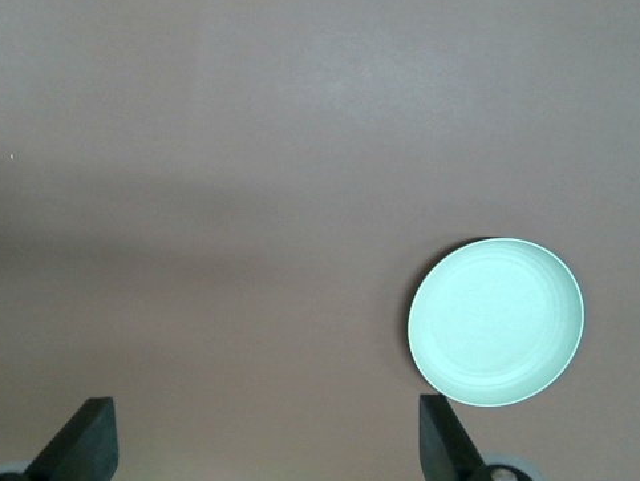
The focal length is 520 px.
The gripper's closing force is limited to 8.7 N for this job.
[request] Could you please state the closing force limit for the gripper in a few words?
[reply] The limit is 8.7 N.
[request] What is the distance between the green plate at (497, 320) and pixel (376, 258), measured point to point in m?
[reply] 0.180
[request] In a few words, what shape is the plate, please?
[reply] Round, like a circle.
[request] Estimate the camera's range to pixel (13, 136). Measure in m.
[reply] 0.589
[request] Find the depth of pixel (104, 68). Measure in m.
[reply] 0.578
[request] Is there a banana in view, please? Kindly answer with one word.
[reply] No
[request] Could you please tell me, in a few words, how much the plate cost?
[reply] Sorry, the photo can't show that.
